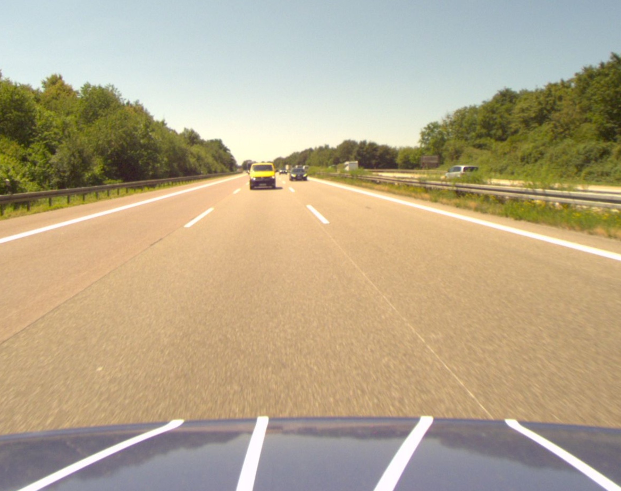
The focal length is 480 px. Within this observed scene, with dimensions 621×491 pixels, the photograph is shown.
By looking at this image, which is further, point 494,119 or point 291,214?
point 494,119

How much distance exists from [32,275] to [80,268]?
773 millimetres

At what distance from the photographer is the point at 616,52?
4705 cm

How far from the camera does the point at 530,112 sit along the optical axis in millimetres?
66419

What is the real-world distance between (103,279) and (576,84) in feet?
225

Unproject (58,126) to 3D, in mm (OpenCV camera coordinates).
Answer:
(-21636, -10072, 38267)

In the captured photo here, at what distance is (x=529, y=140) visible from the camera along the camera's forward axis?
62034 mm

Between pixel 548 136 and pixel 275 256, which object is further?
pixel 548 136

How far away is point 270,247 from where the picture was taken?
9997 mm

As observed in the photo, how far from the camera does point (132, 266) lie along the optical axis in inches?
327

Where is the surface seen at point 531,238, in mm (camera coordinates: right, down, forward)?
(4626, -232, 10971)

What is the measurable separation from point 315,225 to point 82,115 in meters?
46.7

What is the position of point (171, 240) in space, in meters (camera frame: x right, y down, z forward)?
(-3.33, -0.15, 11.23)

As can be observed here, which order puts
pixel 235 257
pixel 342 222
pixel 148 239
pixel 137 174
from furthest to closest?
pixel 137 174
pixel 342 222
pixel 148 239
pixel 235 257

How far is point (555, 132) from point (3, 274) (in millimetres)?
60606

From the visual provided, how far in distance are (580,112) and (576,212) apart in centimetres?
5474

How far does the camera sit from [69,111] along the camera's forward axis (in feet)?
182

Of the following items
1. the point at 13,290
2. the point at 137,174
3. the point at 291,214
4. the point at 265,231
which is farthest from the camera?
the point at 137,174

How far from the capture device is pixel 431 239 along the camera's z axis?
36.1 ft

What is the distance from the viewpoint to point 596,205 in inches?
483

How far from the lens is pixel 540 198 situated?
48.1ft

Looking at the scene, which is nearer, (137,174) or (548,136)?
(137,174)

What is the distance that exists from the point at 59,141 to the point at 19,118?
11.8 ft
